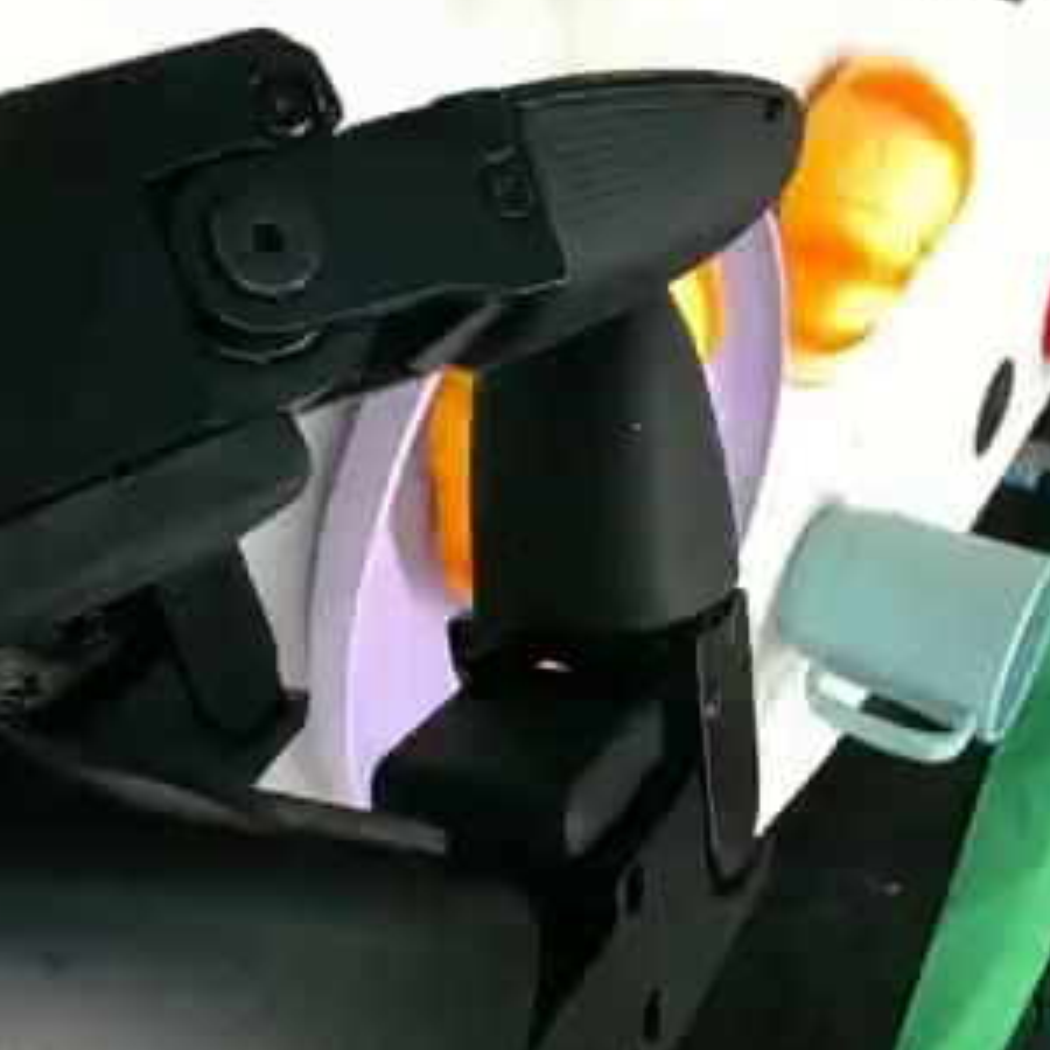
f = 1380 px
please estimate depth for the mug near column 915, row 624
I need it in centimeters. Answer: 53.7 centimeters.
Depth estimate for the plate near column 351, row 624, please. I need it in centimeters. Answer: 26.8 centimeters.
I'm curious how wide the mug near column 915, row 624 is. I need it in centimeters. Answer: 11.6 centimeters.
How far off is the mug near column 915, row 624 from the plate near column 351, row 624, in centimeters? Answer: 32.3 centimeters.
